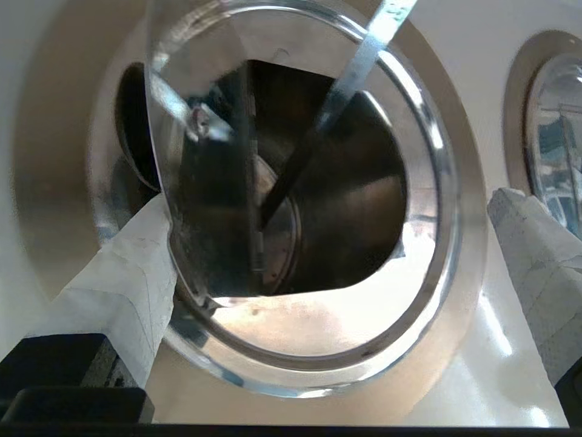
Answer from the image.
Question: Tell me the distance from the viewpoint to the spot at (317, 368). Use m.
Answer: 0.220

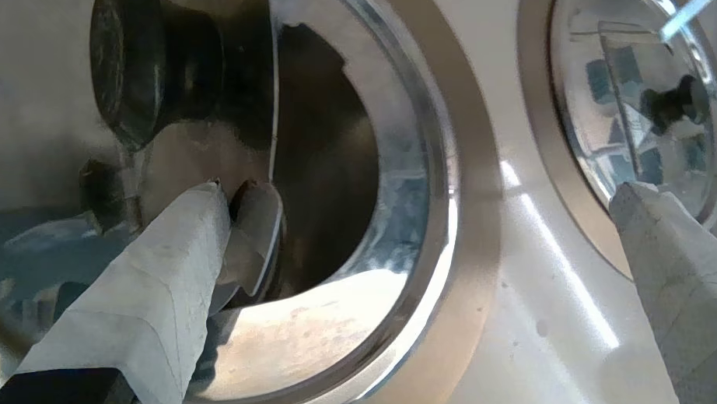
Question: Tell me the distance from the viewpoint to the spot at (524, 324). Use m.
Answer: 0.295

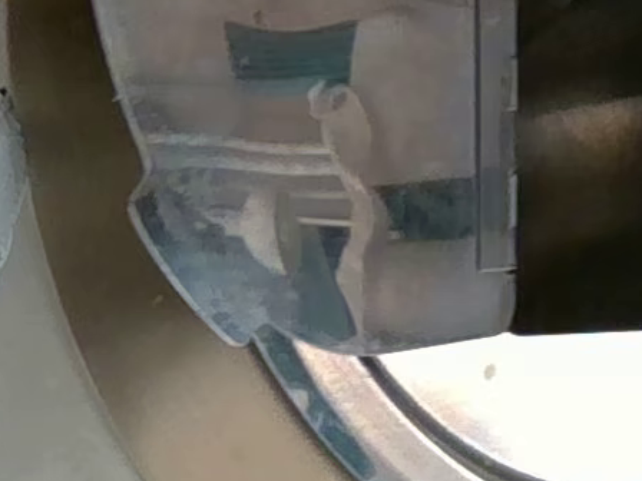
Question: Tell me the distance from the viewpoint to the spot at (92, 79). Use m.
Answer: 0.166

